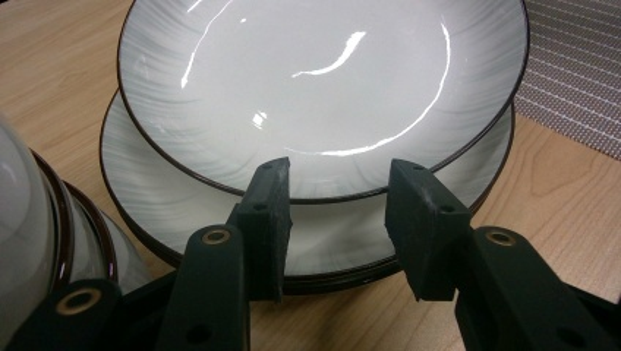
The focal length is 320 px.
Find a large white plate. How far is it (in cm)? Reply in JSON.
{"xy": [169, 205], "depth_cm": 13.2}
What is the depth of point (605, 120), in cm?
16.7
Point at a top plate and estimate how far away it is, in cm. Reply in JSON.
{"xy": [347, 84], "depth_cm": 17.3}
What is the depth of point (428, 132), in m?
0.148
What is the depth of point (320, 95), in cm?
17.4
